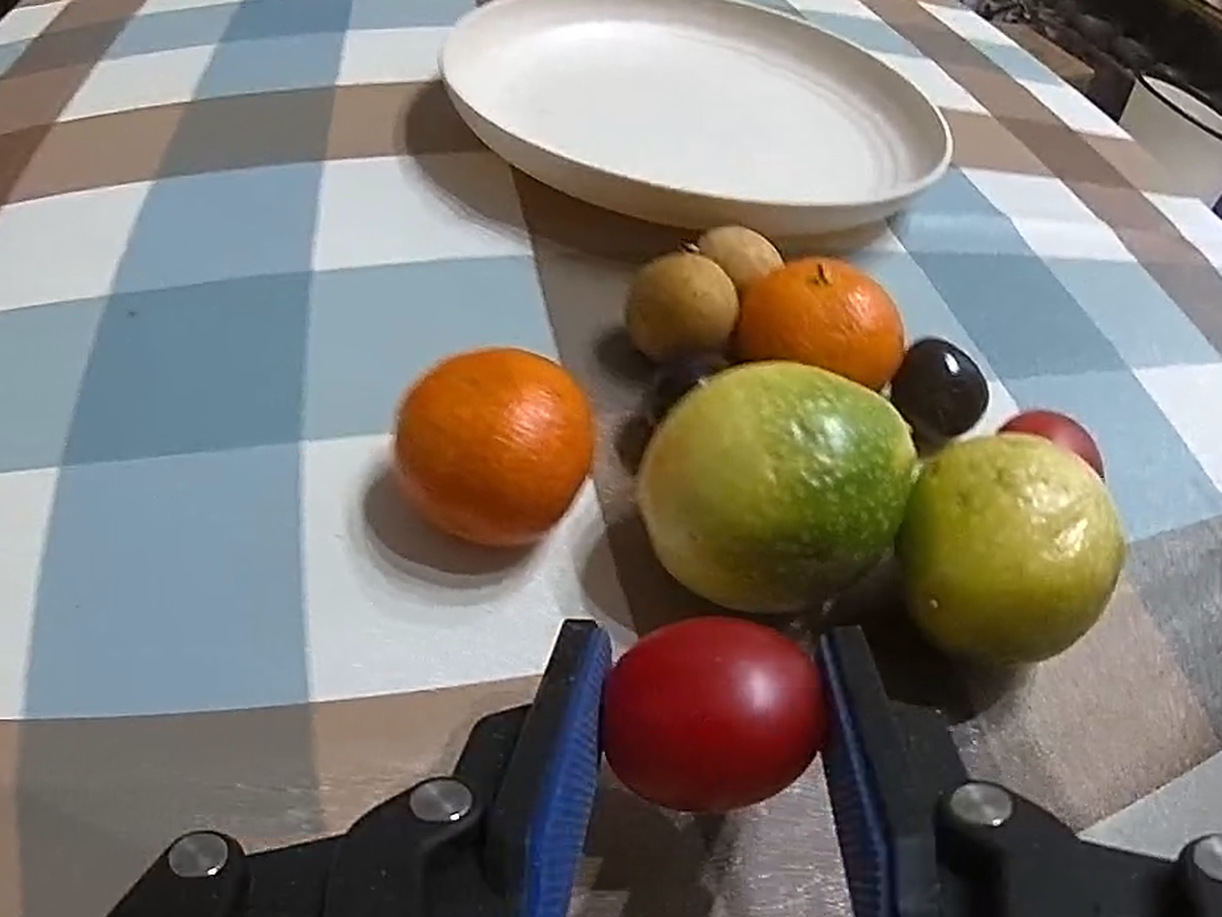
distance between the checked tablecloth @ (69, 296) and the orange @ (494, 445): 19.1 cm.
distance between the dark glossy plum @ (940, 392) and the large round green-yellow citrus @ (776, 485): 9.9 cm.
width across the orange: 4.7 cm.
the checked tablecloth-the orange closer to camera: The orange.
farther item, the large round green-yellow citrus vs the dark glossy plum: The dark glossy plum.
